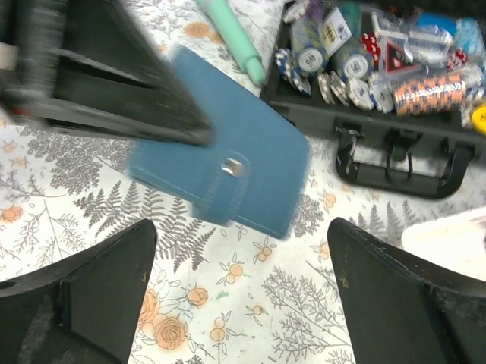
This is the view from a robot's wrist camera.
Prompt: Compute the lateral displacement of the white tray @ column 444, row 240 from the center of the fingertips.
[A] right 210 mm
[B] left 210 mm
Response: A

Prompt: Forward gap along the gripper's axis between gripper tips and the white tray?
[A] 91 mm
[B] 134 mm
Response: A

